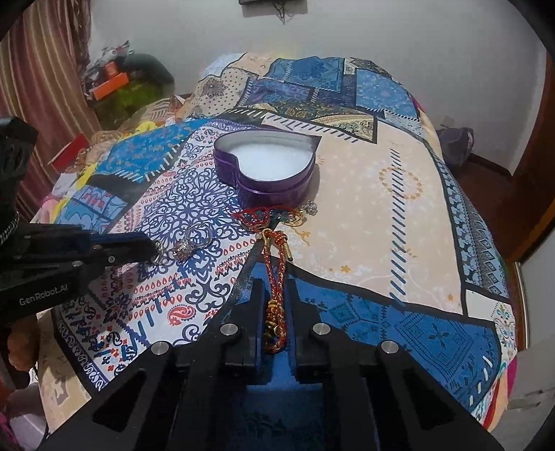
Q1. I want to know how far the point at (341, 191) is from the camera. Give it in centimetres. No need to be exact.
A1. 21 centimetres.

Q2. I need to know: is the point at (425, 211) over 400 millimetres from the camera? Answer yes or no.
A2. No.

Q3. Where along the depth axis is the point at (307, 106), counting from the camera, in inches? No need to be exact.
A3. 12 inches.

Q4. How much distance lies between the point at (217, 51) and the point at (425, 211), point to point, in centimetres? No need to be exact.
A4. 168 centimetres.

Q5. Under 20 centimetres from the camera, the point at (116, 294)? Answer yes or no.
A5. Yes.

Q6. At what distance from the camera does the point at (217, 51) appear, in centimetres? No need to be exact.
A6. 118 centimetres.

